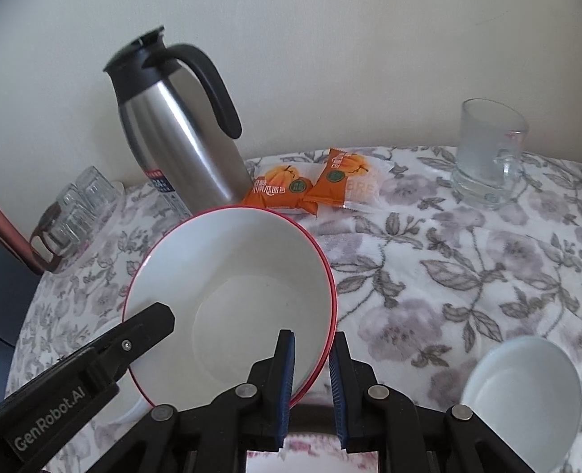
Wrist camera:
Q: Based on this photo, what's the distance between the spot at (172, 82) and the spot at (136, 384)?
a) 29 centimeters
b) 17 centimeters
A: a
Q: Based on this photo, what's the distance between the spot at (378, 424) and the spot at (268, 431)?
a) 3 centimeters
b) 7 centimeters
A: a
Q: Based on this photo, what's the distance between the spot at (289, 62) and the spot at (288, 178)?
a) 63 centimeters
b) 34 centimeters
c) 19 centimeters
A: c
